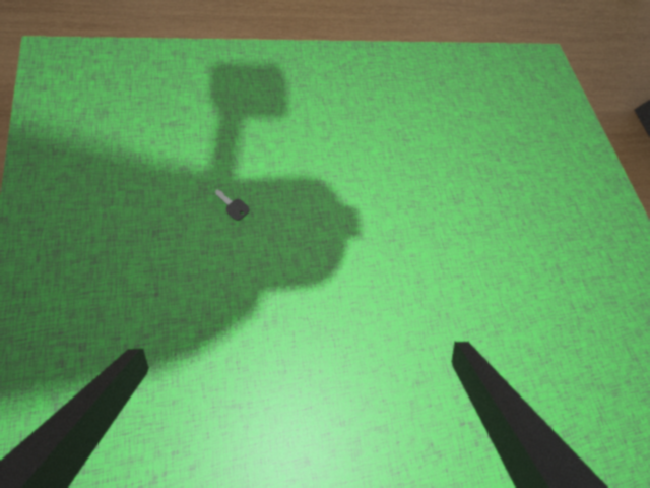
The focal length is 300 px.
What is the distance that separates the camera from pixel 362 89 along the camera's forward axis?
0.378 metres

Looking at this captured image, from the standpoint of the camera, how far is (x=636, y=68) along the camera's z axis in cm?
167.3

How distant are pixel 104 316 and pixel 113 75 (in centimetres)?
25.8

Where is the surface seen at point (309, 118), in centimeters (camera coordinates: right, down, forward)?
(-1.8, -14.6, 35.3)

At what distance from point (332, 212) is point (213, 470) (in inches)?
9.62

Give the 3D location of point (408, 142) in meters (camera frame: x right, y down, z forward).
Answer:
(0.101, -0.122, 0.364)

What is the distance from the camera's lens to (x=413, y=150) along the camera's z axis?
14.25 inches

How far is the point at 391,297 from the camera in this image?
0.302 meters

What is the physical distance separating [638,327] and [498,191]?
211mm

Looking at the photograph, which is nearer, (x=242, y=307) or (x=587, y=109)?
(x=242, y=307)

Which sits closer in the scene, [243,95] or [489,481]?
[489,481]

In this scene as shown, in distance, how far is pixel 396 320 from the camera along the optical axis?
29.5 cm

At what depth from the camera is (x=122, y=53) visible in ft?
1.115

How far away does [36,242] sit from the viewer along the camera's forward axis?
0.873 feet

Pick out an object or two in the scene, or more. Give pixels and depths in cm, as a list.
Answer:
- key (234, 206): 30.2 cm

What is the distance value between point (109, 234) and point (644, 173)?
6.844ft

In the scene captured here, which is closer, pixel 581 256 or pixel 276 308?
pixel 276 308

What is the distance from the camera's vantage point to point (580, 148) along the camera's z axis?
1.335 feet
